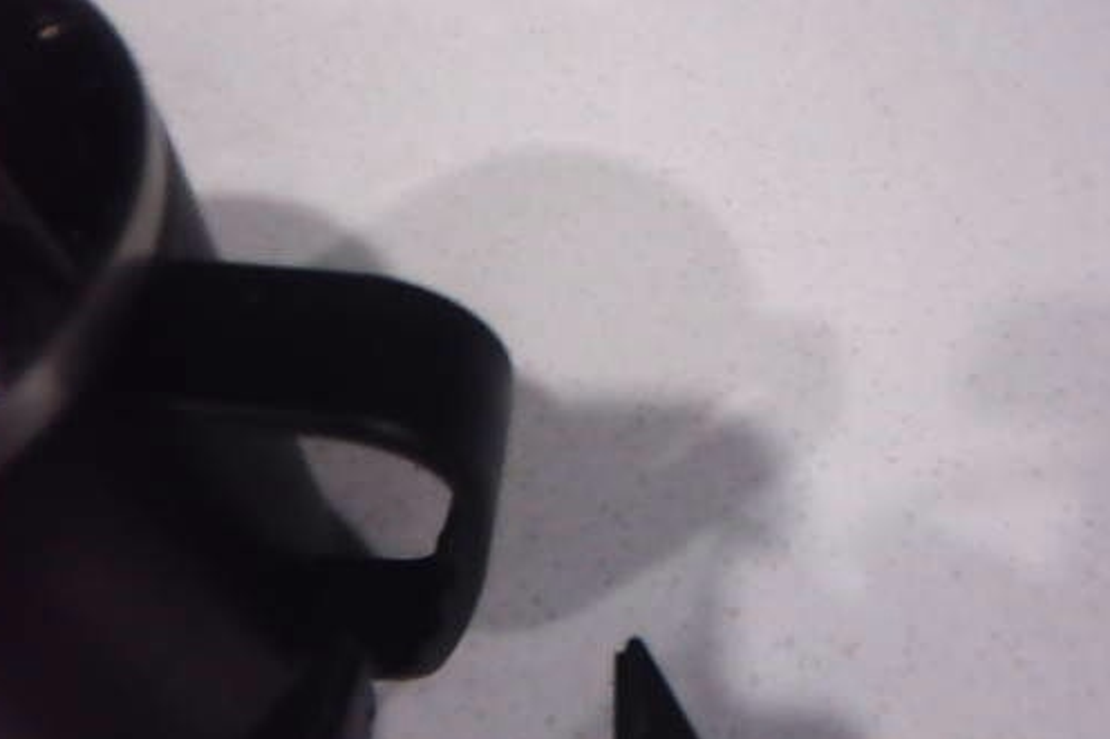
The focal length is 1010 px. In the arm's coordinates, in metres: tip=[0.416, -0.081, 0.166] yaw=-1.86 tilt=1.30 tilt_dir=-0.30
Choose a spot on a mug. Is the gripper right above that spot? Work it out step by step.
Mug: pixel (128, 619)
Going straight down, the gripper lands: below the image
Error right in the image: about -0.039 m
Error up in the image: about 0.008 m
Image right, in the arm's axes = (cos(yaw), sin(yaw)) = (cos(-1.86), sin(-1.86)) = (-0.285, -0.958)
Image up, in the arm's axes = (-sin(yaw), cos(yaw)) = (0.958, -0.285)
Move = error right * image right + error up * image up = -0.039 * (-0.285, -0.958) + 0.008 * (0.958, -0.285) = (0.019, 0.035) m
New position = tip + move = (0.416, -0.081) + (0.019, 0.035) = (0.435, -0.046) m
Length of the move = sqrt(0.019^2 + 0.035^2) = 0.040 m
Lined up (within 0.02 m)? 0.040 >= 0.02, so no
